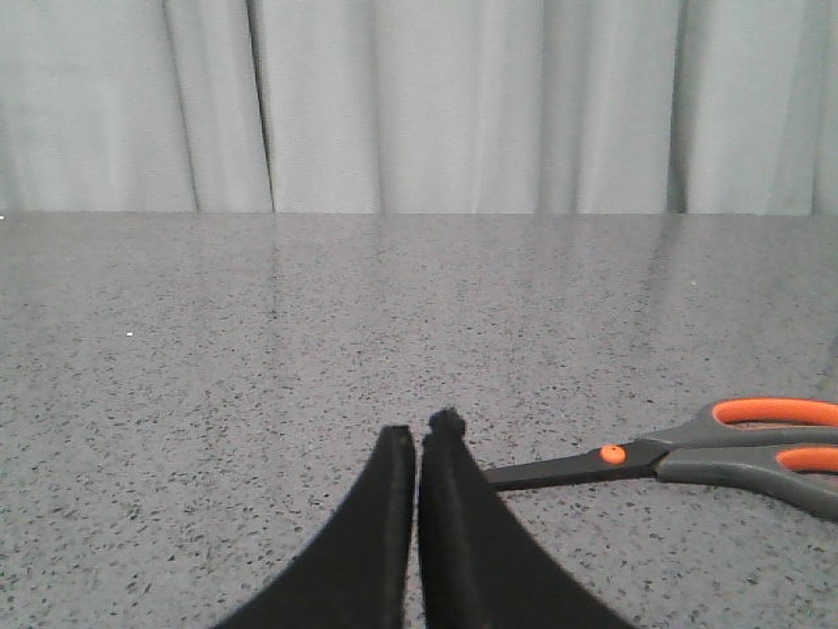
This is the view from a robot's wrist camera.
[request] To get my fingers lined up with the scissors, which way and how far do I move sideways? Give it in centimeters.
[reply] Right: 16.3 centimeters
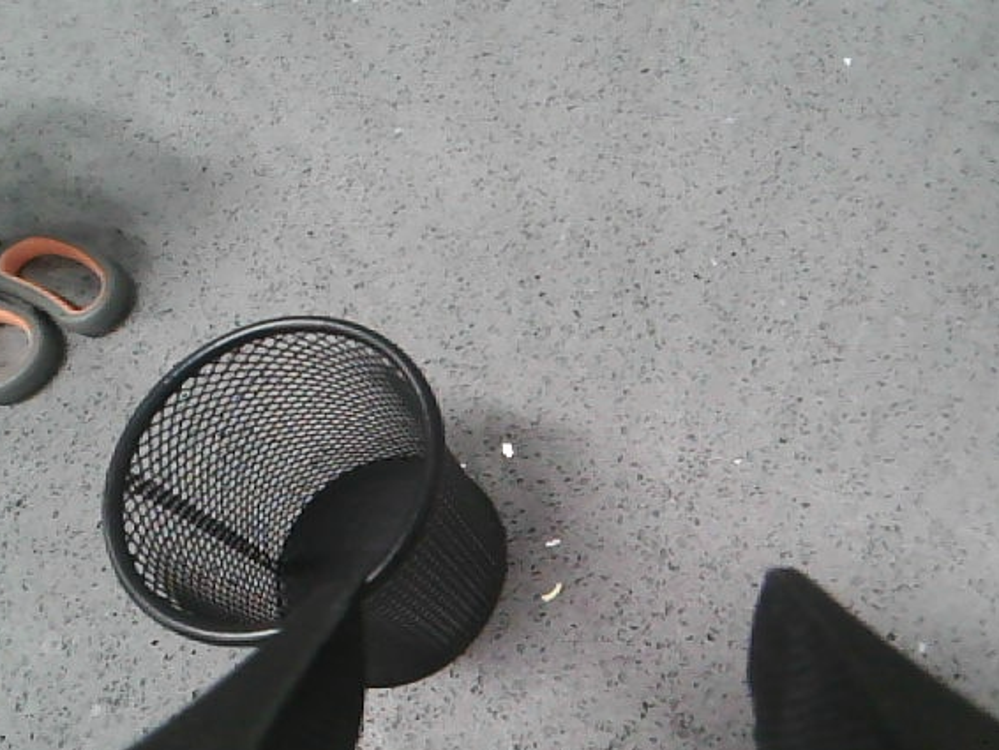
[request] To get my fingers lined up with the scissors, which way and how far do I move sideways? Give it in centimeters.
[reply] Left: 23.2 centimeters
